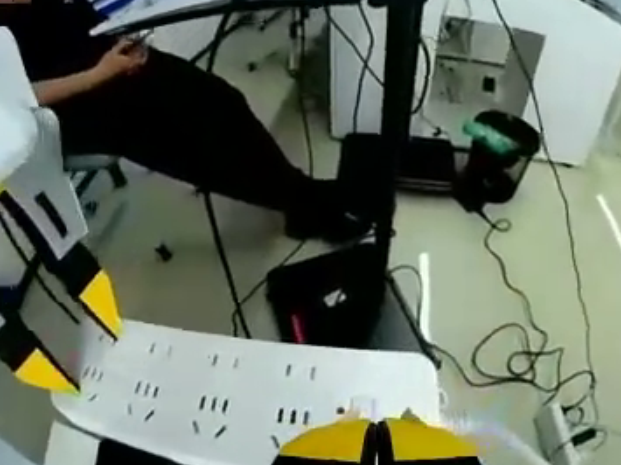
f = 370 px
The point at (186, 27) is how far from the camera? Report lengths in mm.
It's about 2425 mm away.
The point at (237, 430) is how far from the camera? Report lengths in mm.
It's about 158 mm away.
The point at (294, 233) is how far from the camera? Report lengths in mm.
It's about 1269 mm away.
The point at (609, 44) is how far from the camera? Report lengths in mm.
It's about 921 mm away.
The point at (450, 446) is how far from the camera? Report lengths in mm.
It's about 78 mm away.
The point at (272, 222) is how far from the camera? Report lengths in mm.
It's about 1327 mm away.
